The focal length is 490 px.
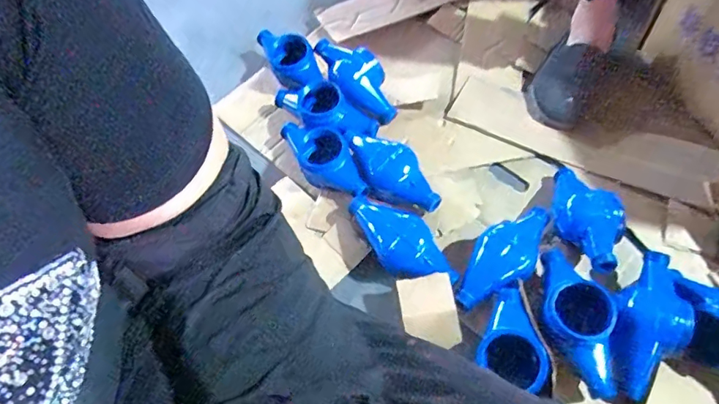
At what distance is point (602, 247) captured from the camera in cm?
70.0

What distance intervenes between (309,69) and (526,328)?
1.948 feet

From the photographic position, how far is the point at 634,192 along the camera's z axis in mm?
780

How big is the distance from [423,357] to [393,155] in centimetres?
47.4

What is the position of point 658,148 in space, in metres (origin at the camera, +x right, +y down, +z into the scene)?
(0.494, -0.089, 0.806)

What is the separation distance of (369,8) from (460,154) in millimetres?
398

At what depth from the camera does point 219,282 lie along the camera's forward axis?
29.8 cm

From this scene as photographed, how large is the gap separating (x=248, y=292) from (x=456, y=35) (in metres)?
0.909

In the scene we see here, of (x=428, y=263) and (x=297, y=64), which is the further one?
(x=297, y=64)

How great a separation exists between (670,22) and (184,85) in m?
0.849

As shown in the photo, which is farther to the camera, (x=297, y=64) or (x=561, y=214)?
(x=297, y=64)

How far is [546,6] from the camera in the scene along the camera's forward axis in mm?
994

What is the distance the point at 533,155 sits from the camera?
83.4 cm

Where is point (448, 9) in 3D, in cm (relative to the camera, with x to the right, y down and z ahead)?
(19.1, -41.4, 104.7)

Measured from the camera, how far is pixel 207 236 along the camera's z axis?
0.299m

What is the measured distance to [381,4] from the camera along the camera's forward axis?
1013mm

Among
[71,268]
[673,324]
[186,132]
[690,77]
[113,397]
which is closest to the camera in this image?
[71,268]

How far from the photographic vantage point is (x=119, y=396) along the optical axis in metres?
0.309

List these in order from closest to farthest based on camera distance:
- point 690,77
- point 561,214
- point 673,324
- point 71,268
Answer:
point 71,268
point 673,324
point 561,214
point 690,77

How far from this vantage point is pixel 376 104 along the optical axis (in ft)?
2.885

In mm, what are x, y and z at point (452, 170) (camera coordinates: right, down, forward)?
(159, -54, 832)

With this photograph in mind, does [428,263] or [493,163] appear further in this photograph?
[493,163]

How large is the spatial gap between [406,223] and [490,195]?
0.584 feet
